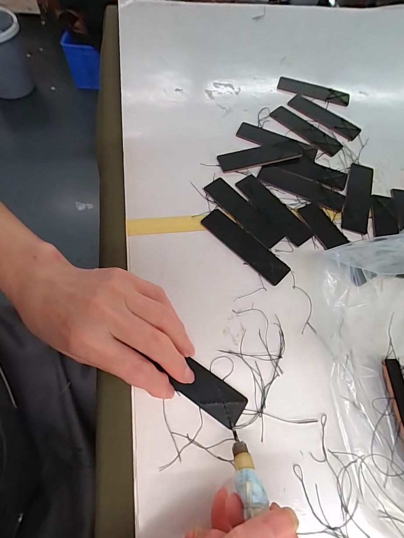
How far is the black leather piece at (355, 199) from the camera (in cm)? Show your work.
Opposite edges: (361, 165), (353, 232)
Real span ~ 7.3 cm
Span in the image = sqrt((361 - 353)**2 + (232 - 165)**2) = 67 px
Focal length ~ 290 px
Depth = focal length * real span / span in the image = 290 * 7.3 / 67 = 31.6 cm
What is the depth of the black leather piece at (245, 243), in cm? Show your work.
Opposite edges: (208, 214), (283, 278)
Real span ~ 9.3 cm
Span in the image = sqrt((283 - 208)**2 + (278 - 214)**2) = 99 px
Depth = focal length * real span / span in the image = 290 * 9.3 / 99 = 27.2 cm
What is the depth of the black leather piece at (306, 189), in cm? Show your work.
Opposite edges: (260, 170), (343, 204)
Real span ~ 9.7 cm
Span in the image = sqrt((343 - 260)**2 + (204 - 170)**2) = 90 px
Depth = focal length * real span / span in the image = 290 * 9.7 / 90 = 31.3 cm
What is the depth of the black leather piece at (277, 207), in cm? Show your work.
Opposite edges: (242, 179), (306, 241)
Real span ~ 9.1 cm
Span in the image = sqrt((306 - 242)**2 + (241 - 179)**2) = 89 px
Depth = focal length * real span / span in the image = 290 * 9.1 / 89 = 29.7 cm
